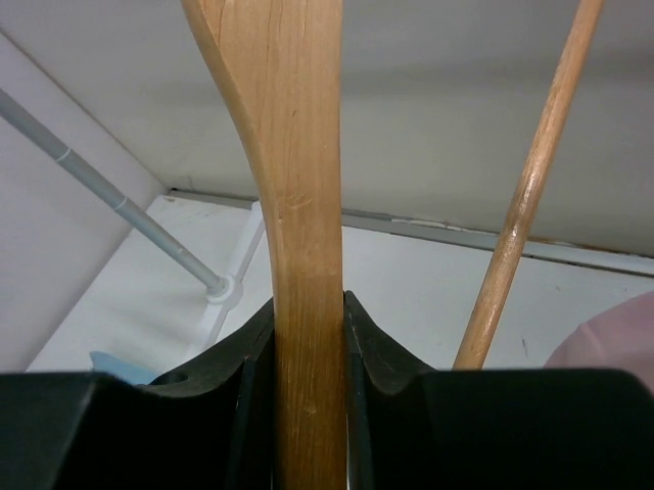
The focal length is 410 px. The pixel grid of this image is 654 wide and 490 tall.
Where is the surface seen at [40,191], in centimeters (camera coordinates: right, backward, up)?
(-55.3, -76.5, 10.9)

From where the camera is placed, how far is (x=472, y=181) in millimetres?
496

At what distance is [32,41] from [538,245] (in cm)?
86.8

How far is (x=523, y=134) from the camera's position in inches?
15.97

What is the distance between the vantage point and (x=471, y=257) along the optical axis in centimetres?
55.8

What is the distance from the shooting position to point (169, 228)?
2.839 feet

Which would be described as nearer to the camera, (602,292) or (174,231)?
(602,292)

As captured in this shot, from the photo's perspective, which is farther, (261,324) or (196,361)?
(261,324)

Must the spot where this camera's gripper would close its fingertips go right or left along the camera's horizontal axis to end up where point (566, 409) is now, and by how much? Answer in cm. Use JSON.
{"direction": "right", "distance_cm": 2.4}

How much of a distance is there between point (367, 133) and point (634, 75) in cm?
27.3

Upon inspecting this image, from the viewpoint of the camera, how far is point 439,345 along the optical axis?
19.85 inches

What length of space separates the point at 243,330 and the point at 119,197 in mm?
445

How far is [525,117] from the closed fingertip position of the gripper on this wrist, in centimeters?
34.3

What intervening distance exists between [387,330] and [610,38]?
385mm

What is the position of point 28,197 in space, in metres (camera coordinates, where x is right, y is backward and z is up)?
(-0.567, -0.752, 0.095)

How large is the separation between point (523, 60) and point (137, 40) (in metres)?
0.501

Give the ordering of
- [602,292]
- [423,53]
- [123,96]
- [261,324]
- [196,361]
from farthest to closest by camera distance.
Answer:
1. [123,96]
2. [602,292]
3. [423,53]
4. [261,324]
5. [196,361]

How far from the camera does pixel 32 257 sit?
77.5 centimetres

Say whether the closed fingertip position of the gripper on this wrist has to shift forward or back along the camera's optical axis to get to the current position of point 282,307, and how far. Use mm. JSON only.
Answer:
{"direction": "back", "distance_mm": 45}

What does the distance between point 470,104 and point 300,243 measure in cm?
36.8

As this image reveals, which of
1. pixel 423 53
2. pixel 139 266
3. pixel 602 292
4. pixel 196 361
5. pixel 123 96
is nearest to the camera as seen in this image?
pixel 196 361

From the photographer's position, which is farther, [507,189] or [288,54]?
[507,189]

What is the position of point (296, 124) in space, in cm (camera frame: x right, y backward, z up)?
(-0.8, -9.7, 3.0)

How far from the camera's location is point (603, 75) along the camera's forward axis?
32.4 cm

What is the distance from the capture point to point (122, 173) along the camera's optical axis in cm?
88.3

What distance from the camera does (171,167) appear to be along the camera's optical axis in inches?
34.35

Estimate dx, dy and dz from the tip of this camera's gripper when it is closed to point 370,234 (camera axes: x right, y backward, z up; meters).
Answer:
(0.071, -0.500, 0.041)
